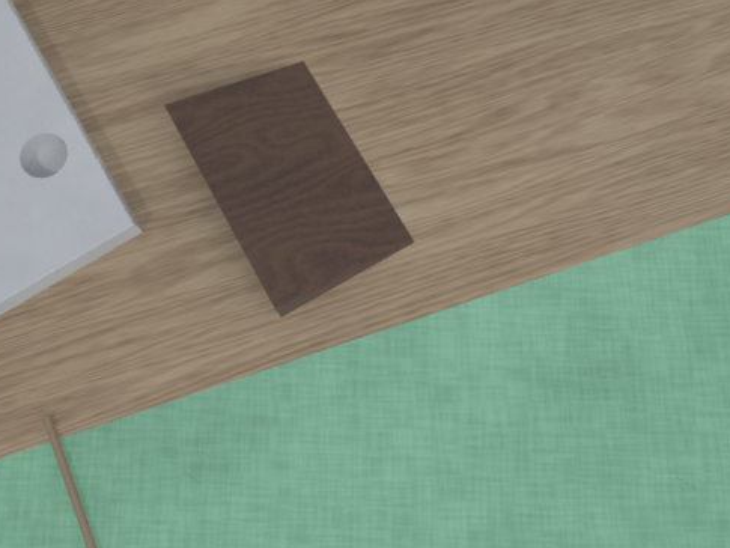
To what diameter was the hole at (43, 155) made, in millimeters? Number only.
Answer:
20
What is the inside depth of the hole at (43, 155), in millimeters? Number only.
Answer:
10
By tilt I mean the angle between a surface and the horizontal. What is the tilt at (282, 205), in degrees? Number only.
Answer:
20
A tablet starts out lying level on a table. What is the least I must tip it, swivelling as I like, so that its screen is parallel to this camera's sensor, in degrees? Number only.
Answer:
11
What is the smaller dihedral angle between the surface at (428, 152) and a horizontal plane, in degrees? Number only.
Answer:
0
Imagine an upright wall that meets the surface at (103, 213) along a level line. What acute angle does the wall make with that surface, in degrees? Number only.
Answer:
90
